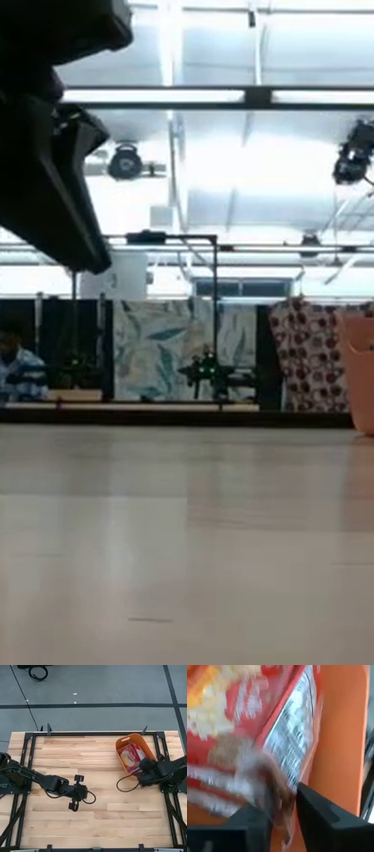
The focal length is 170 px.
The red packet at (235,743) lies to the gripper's left.
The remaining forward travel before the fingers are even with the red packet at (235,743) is 4.0 cm.
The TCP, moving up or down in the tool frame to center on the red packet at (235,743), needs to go 1.9 cm up.
